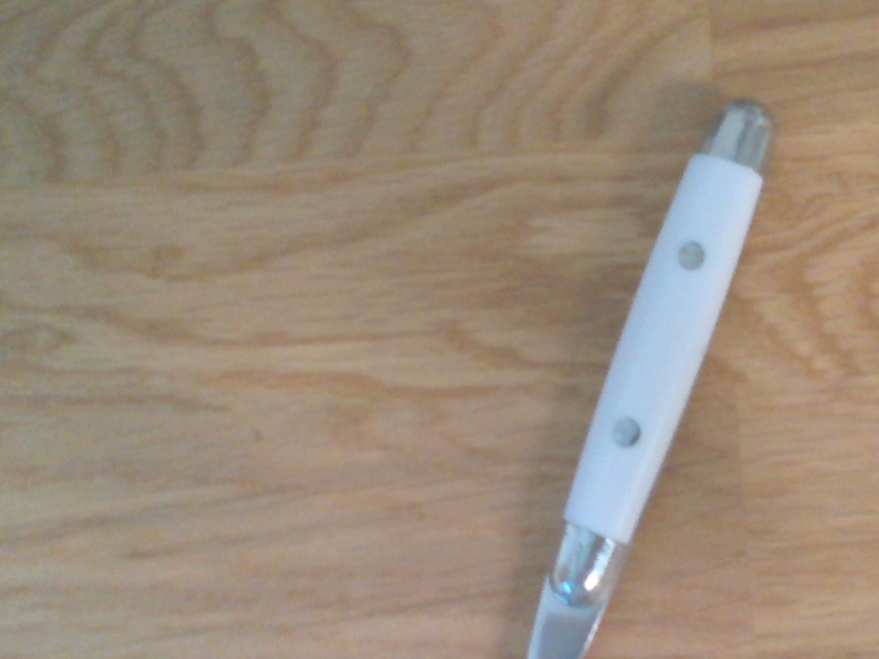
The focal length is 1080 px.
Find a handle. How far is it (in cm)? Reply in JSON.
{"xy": [682, 291], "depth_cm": 20.6}
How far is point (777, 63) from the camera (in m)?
0.224
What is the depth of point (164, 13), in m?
0.245
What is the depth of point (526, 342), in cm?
22.4
